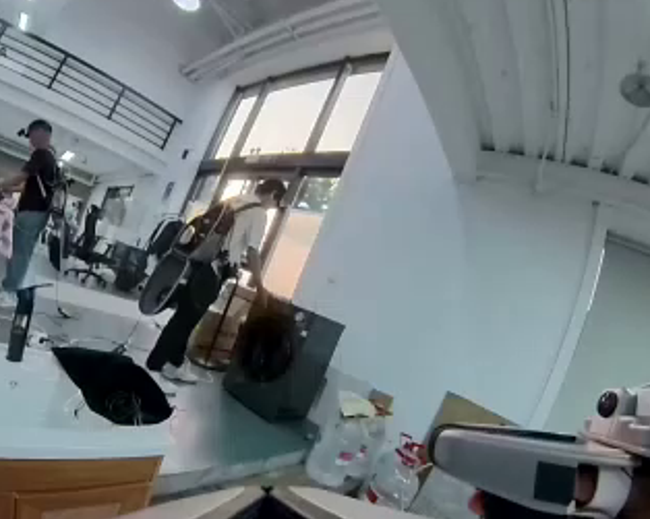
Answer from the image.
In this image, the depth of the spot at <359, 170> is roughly 3.38 m.
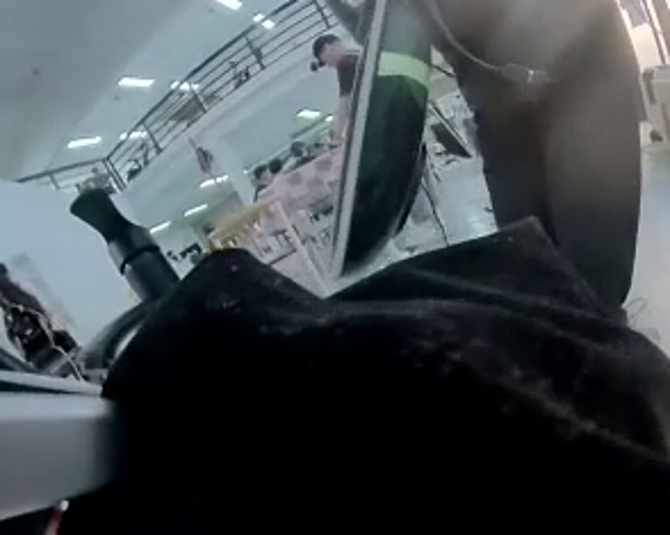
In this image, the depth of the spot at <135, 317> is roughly 0.27 m.
